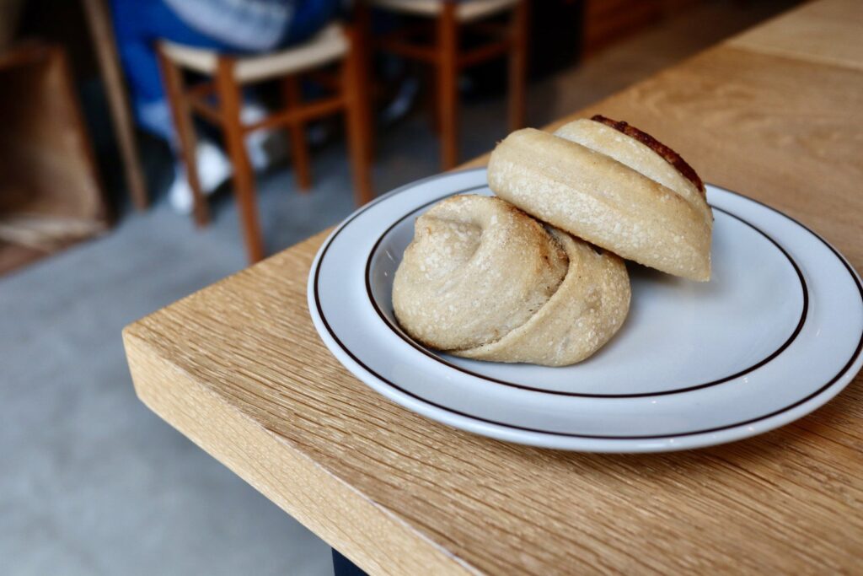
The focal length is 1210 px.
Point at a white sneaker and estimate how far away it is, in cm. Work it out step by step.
Position in the image: (206, 174)
Edges: (172, 207), (222, 151)
Span in pixels = sqrt((222 - 172)**2 + (207 - 151)**2) = 75 px
Real span ~ 18.7 cm
Distance from the camera = focal length * real span / span in pixels = 1210 * 18.7 / 75 = 301.7 cm
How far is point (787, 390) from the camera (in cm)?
128.4
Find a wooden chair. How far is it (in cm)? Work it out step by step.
Position in the image: (284, 117)
Edges: (175, 122), (367, 99)
Span in pixels = sqrt((367 - 175)**2 + (122 - 99)**2) = 193 px
Real span ~ 41.8 cm
Distance from the camera = focal length * real span / span in pixels = 1210 * 41.8 / 193 = 262.1 cm
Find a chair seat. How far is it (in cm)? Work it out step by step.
Position in the image: (265, 63)
Edges: (171, 60), (347, 51)
Span in pixels = sqrt((347 - 171)**2 + (60 - 51)**2) = 176 px
Real span ~ 36.6 cm
Distance from the camera = focal length * real span / span in pixels = 1210 * 36.6 / 176 = 251.6 cm
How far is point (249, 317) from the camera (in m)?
1.427
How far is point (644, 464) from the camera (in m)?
1.304
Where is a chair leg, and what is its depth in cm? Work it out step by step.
Position in the image: (238, 156)
Edges: (222, 56), (255, 260)
Span in pixels = sqrt((255 - 222)**2 + (260 - 56)**2) = 207 px
Real span ~ 43.4 cm
Distance from the camera = focal length * real span / span in pixels = 1210 * 43.4 / 207 = 253.7 cm
